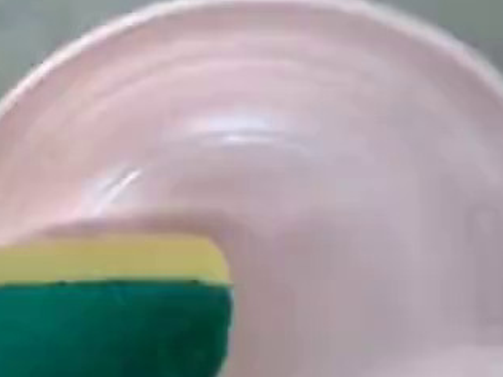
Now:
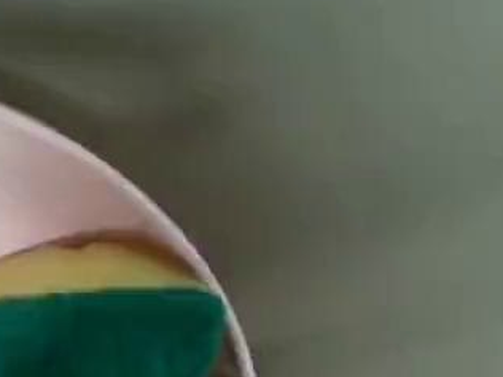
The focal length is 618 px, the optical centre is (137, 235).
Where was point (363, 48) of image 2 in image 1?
out of view
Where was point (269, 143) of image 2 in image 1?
out of view
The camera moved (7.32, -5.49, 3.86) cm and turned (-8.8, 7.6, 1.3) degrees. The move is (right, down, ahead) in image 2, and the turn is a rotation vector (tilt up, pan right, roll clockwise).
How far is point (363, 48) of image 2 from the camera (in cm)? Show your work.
Same point in image 1: out of view, so can't triangulate
Estimated depth: about 14.3 cm
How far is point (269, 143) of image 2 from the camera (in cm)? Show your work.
Same point in image 1: out of view, so can't triangulate
Estimated depth: about 15.0 cm
